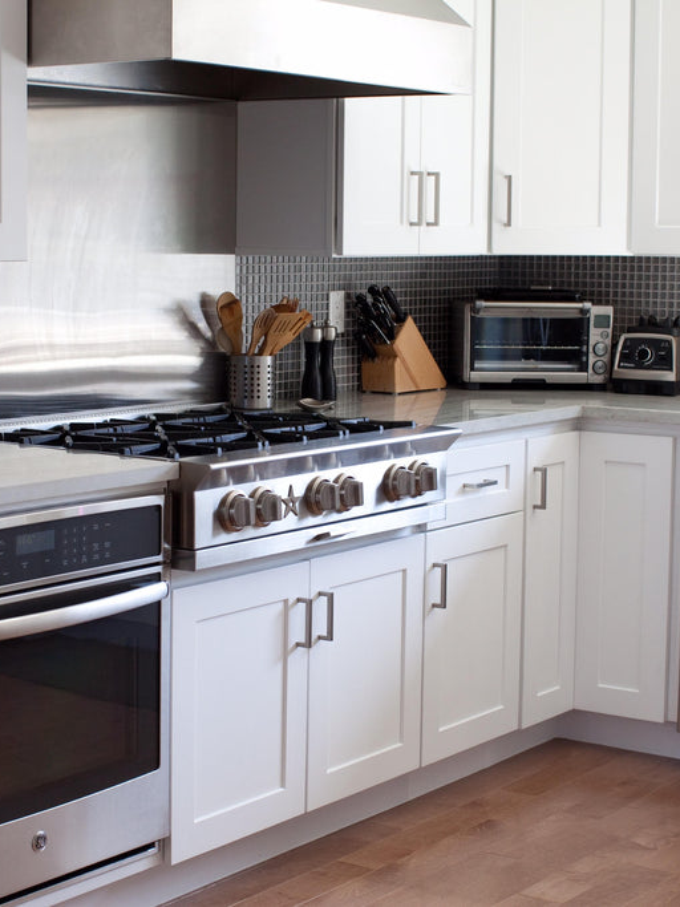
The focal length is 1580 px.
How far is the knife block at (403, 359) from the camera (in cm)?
434.0
